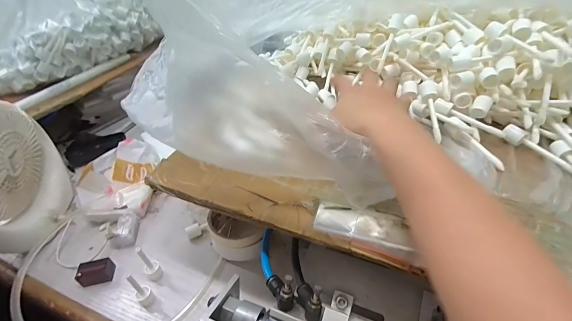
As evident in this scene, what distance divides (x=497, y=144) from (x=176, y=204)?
0.47m

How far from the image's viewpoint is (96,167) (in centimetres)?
49.2

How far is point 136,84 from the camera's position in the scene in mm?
304

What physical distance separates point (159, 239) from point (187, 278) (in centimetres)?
8.7

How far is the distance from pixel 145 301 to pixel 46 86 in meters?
0.47

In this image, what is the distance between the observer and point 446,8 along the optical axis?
0.39m

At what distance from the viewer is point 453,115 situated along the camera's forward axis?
344 mm

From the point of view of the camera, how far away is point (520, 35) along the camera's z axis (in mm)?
335

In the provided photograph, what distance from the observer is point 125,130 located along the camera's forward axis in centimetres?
66.3

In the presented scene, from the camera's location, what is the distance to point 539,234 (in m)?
0.24

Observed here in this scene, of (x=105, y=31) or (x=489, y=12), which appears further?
(x=105, y=31)

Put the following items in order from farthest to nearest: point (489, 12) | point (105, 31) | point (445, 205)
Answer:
point (105, 31) > point (489, 12) > point (445, 205)

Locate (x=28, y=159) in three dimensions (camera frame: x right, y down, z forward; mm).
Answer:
(-392, -2, 432)

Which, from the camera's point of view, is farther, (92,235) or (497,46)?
(92,235)

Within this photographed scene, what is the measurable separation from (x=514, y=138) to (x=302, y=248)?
0.27m

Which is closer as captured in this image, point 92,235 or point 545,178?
point 545,178

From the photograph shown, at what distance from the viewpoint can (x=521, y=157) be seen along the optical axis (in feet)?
1.01

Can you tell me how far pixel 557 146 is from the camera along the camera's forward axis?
30.5 centimetres

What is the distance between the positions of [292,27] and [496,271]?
360mm

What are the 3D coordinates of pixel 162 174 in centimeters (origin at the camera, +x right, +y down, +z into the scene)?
(-14.7, 1.7, 33.7)

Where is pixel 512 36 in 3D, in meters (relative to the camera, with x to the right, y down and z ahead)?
(0.269, -0.148, 0.337)

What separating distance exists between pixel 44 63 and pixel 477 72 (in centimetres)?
72.5

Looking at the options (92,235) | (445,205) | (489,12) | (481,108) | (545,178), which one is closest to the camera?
(445,205)
